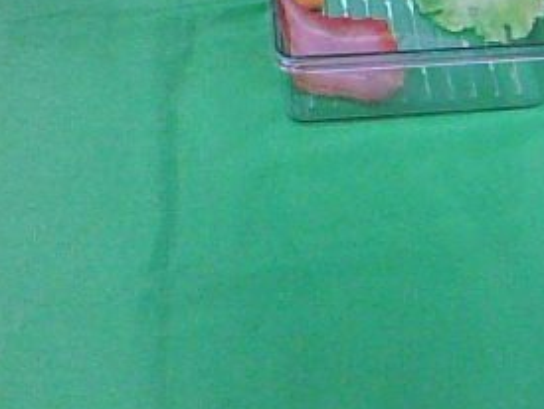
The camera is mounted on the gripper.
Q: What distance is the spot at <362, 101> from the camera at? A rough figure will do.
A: ~432 millimetres
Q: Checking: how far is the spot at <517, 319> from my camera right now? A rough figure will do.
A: ~391 millimetres
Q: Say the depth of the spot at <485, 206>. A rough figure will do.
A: ~417 millimetres
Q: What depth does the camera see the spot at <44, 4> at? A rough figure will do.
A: ~482 millimetres
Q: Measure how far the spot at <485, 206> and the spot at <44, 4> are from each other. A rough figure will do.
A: ~235 millimetres
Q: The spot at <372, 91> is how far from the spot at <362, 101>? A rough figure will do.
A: ~8 millimetres
